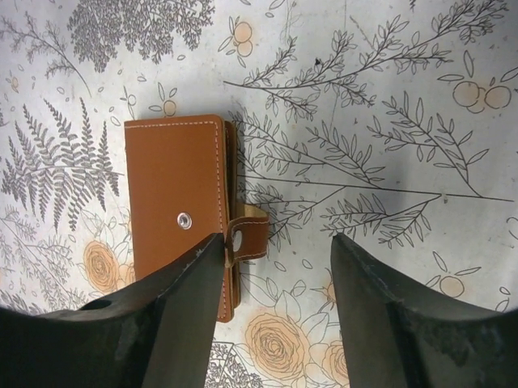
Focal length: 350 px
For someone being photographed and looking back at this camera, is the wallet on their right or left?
right

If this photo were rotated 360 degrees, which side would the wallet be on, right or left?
left

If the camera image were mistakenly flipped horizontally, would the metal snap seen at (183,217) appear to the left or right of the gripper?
right

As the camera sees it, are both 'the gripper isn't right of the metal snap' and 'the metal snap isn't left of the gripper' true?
no

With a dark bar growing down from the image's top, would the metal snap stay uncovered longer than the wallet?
yes

